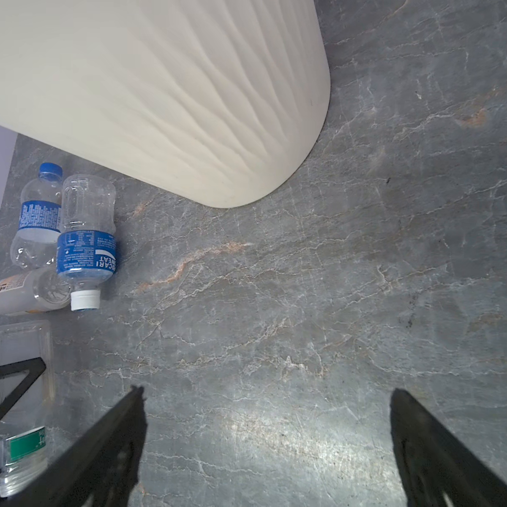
how far ahead of the gripper tips is the Pocari bottle near (86, 243) along its axis
Measure in cm. Round it. Say it as you would aloud.
Twenty-five centimetres
If you want to line up with the Pocari bottle near (86, 243), is it a left or a right move?
Left
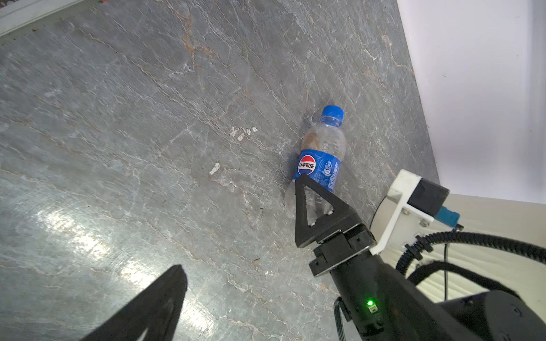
how far ahead of the gripper tips is the bottle along its axis
Measure in cm. Round it. Say it as you would aloud.
Seventeen centimetres
If you want to line up with the bottle, is it a left or a right move?
Right
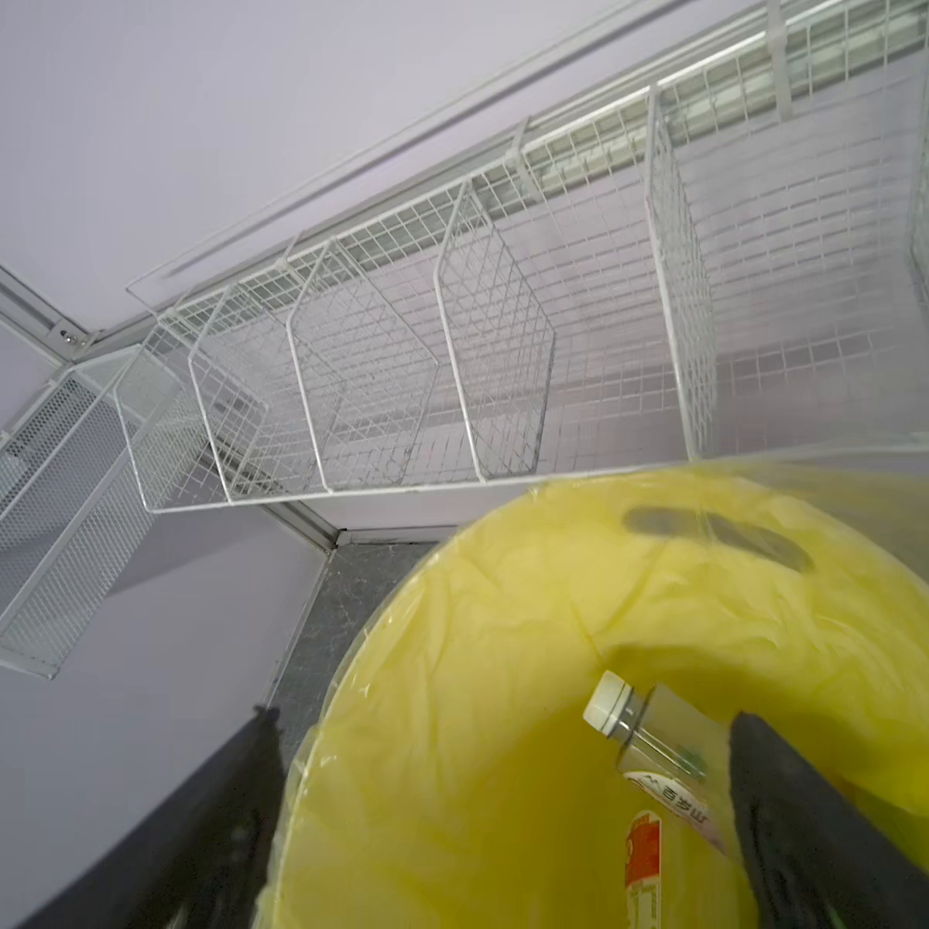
how far ahead of the gripper tips is the white cap along its axis
Measure in cm. Round it. Say it as you would aloud.
Twelve centimetres
If you want to line up with the white cap, is it a left or a right move?
Right
